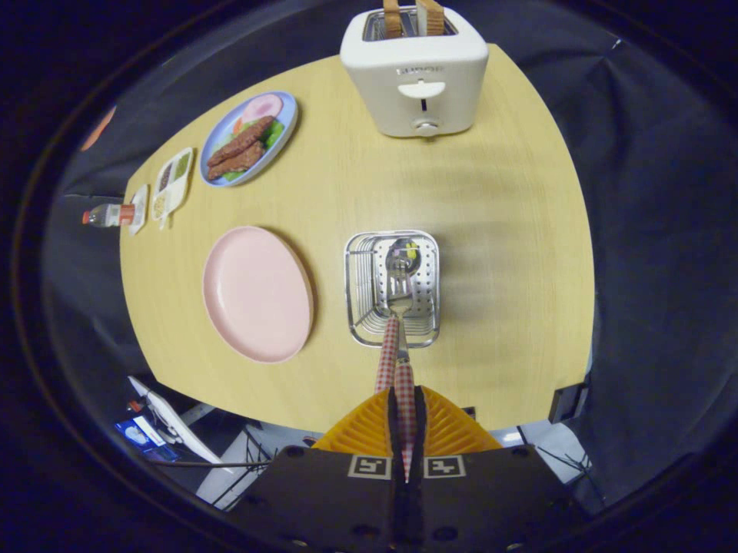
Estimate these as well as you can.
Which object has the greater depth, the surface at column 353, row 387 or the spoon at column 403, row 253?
the surface at column 353, row 387
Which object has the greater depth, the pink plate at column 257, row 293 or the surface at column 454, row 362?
the pink plate at column 257, row 293
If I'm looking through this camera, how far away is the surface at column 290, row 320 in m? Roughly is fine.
0.32 m
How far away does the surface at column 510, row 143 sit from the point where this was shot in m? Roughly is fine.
0.24 m
